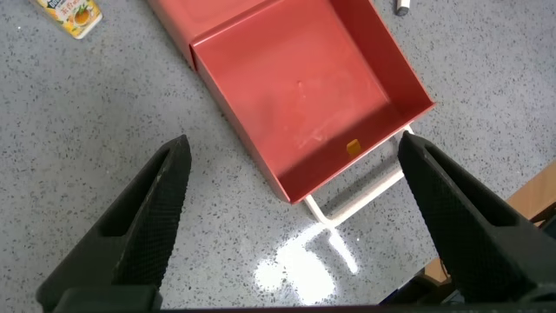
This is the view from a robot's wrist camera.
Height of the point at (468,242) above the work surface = 250 millimeters
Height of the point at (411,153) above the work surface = 221 millimeters
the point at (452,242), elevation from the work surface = 243 millimeters
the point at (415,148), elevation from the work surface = 224 millimeters
